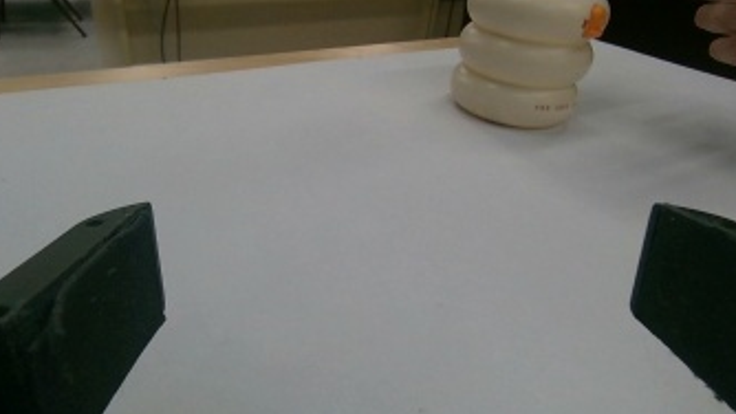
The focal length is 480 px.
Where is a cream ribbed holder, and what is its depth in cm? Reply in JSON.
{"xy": [525, 49], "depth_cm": 34.4}
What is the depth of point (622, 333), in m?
0.20
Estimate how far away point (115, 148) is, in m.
0.29
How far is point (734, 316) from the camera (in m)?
0.07
